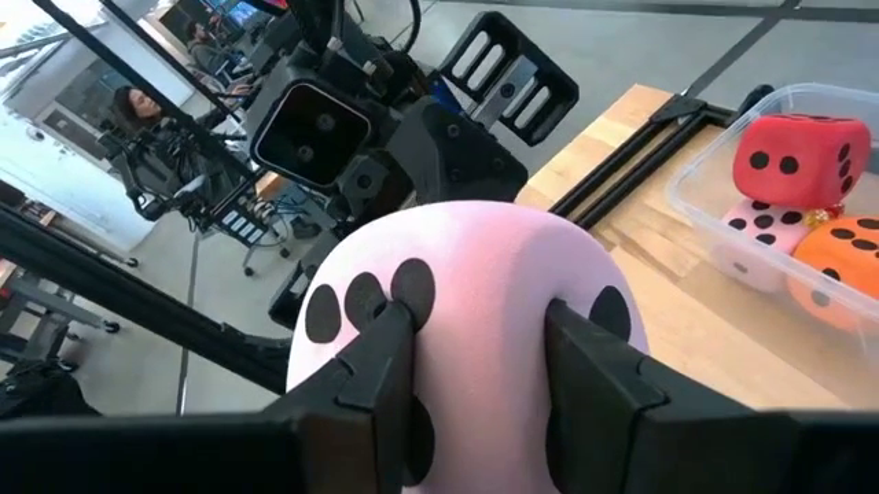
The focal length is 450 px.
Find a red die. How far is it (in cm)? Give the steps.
Position in the image: (804, 151)
Opposite edges: (802, 115), (802, 207)
Size in pixels = 207 − 115 = 92 px
Actual size ≈ 8.4 cm
Distance = focal length × actual size ÷ size in pixels = 450 × 8.4 ÷ 92 = 41.1 cm
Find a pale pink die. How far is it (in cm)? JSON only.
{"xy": [484, 258], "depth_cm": 10.0}
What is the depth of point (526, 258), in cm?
10.3
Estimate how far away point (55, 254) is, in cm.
43.5
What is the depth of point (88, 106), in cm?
431.0
